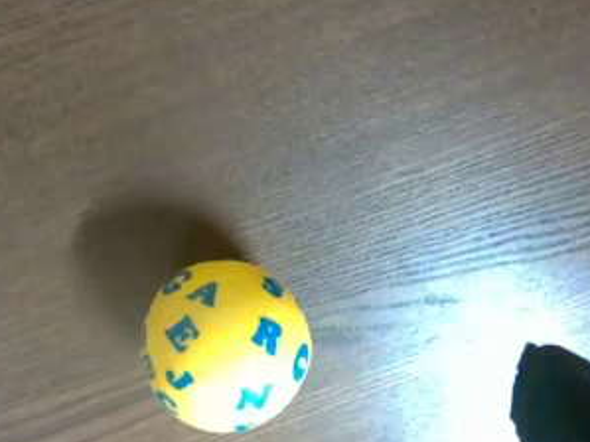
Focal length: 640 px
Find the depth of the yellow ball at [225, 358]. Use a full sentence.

The depth of the yellow ball at [225, 358] is 8.9 in.

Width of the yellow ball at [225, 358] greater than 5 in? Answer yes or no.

no

